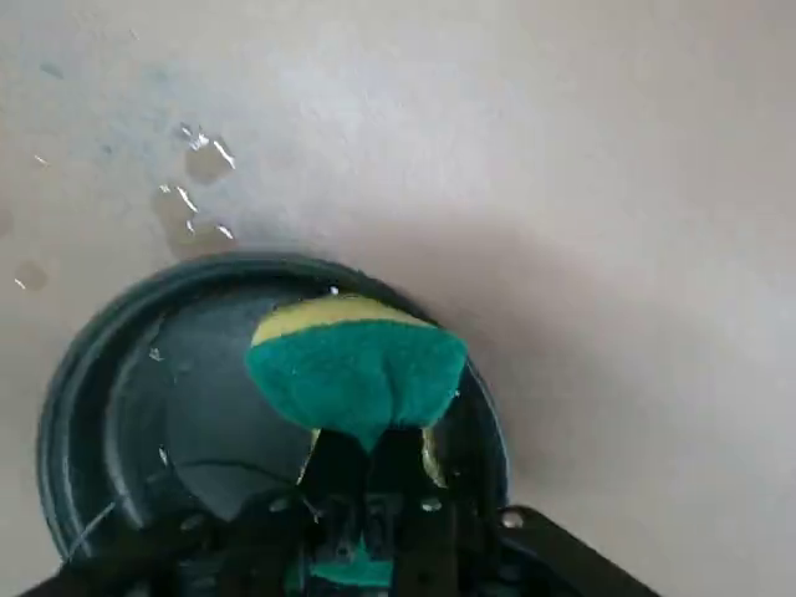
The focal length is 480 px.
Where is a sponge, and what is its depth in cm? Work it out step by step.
Location: (358, 372)
Opposite edges: (328, 428), (378, 303)
Apparent span = sqrt((378 - 328)**2 + (428 - 303)**2) = 135 px
True span ~ 4.0 cm
Distance = focal length * true span / apparent span = 480 * 4.0 / 135 = 14.2 cm
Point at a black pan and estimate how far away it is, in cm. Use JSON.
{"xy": [210, 398], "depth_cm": 18.7}
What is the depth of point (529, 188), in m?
0.168
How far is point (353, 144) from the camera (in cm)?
16.9
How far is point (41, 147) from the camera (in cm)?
17.5
